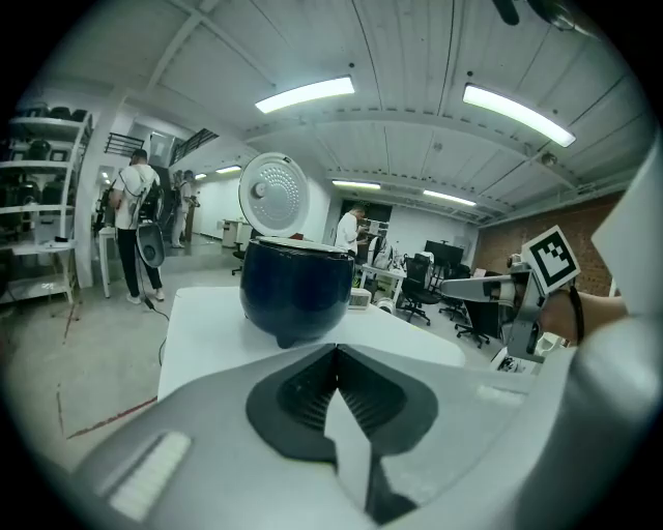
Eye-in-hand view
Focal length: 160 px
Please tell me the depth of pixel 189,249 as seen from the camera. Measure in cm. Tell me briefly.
300 cm from the camera.
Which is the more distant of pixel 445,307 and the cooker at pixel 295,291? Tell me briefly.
Pixel 445,307 is deeper.
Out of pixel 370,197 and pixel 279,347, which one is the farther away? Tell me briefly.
That's pixel 370,197.
